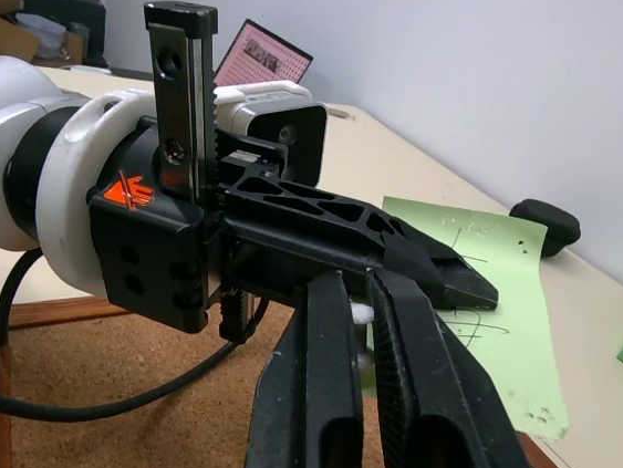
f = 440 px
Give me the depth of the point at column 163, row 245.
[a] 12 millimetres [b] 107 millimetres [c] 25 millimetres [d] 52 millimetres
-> [b]
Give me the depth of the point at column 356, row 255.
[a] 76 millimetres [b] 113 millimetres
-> [b]
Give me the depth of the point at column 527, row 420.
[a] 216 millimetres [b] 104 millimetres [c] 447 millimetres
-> [b]
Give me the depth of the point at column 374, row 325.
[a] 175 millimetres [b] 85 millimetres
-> [b]
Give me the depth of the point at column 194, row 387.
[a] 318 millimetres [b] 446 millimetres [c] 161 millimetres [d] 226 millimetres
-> [d]
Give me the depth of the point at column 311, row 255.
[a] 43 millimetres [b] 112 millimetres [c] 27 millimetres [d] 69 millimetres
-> [b]
